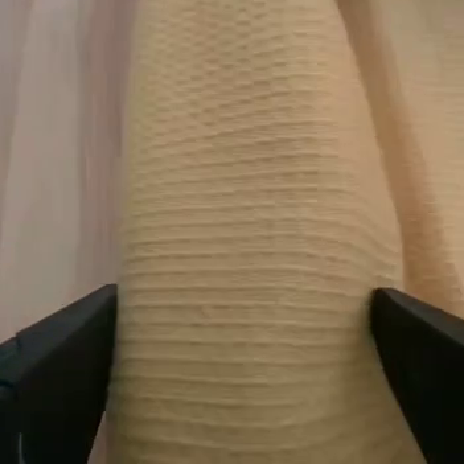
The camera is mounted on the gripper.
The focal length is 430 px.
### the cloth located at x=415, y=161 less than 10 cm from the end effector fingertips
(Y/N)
Y

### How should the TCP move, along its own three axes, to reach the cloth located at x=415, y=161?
right by 5.5 cm / up by 2.8 cm / forward by 4.2 cm

